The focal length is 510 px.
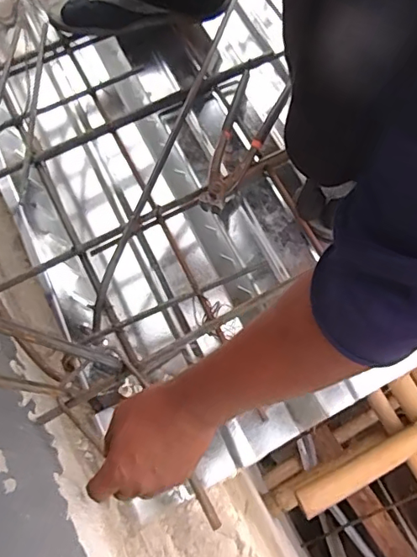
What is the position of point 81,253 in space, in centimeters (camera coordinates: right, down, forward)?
(-14.8, -3.1, 62.2)

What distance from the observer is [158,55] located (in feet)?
2.370

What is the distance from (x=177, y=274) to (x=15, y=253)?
22.7 centimetres

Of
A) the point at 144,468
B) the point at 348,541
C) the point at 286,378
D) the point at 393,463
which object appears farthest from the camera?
the point at 348,541

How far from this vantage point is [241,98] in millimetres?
660

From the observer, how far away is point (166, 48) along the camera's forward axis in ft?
2.379

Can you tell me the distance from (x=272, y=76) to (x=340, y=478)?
1.159 metres

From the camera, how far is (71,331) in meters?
0.630

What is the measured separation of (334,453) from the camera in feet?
5.080

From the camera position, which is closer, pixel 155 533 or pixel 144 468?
pixel 144 468

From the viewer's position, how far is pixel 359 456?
4.946 feet

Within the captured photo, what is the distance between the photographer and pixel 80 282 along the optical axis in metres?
0.680

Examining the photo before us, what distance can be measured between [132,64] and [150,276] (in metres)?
0.316

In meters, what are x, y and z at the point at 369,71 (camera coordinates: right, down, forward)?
(0.090, -0.115, 0.268)

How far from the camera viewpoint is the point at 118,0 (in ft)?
2.257

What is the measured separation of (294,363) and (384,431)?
4.386ft

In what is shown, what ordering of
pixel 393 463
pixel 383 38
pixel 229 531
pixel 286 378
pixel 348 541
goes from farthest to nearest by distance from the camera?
pixel 348 541
pixel 393 463
pixel 229 531
pixel 286 378
pixel 383 38

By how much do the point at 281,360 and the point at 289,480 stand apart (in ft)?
4.780

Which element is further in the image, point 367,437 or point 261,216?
point 367,437

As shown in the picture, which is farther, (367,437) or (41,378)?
(367,437)

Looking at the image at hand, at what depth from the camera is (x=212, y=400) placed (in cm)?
37.1

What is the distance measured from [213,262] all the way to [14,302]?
267 millimetres

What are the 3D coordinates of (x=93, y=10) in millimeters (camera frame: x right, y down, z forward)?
(-156, -368, 689)
